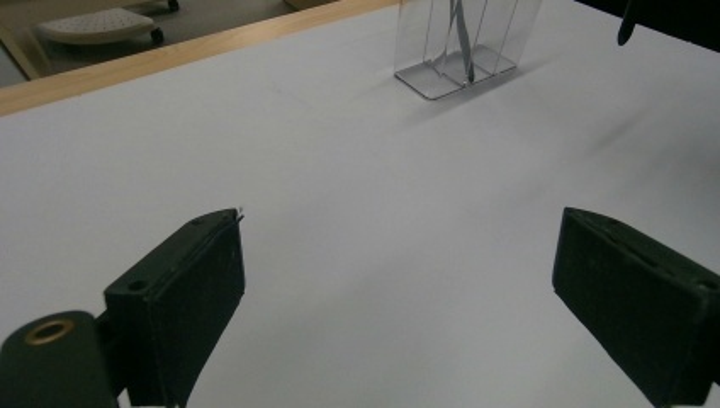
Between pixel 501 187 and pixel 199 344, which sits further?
pixel 501 187

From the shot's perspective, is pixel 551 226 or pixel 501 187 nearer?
pixel 551 226

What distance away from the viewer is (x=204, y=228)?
3.29 inches

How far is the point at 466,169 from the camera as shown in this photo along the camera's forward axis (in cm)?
28.1

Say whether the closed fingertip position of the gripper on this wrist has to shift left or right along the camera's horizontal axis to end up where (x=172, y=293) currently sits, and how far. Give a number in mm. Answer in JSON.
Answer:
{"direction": "left", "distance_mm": 43}

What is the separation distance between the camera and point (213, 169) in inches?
10.86

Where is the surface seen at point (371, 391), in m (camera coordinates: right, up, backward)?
(0.005, -0.091, -0.178)

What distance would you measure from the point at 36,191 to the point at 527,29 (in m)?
0.429

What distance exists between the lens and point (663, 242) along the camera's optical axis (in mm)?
240

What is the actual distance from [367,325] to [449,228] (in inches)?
3.38

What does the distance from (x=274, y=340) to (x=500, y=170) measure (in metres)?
0.200

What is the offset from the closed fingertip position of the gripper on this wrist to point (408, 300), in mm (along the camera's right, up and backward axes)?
(18, -47, -96)

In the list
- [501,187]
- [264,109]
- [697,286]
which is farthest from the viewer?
[264,109]

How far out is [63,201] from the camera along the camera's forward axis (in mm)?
252

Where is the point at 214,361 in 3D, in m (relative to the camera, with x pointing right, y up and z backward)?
(-0.073, -0.079, -0.185)

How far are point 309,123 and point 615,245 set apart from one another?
0.268 metres

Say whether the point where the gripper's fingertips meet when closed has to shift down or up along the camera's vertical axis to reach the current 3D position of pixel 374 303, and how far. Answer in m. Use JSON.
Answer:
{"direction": "down", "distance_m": 0.049}

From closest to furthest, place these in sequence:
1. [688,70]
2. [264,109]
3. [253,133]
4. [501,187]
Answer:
[501,187]
[253,133]
[264,109]
[688,70]

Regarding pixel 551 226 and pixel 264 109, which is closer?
pixel 551 226

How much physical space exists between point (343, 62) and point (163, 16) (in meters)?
1.856

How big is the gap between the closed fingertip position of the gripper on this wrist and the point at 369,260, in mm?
116

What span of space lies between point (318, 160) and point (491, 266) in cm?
14.6

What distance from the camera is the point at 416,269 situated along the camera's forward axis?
0.223 m

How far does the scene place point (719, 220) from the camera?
25.4cm

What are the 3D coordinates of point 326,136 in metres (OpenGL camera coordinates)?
(-0.027, 0.055, -0.302)

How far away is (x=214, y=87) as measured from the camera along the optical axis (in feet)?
1.137

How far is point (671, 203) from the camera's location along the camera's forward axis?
0.263m
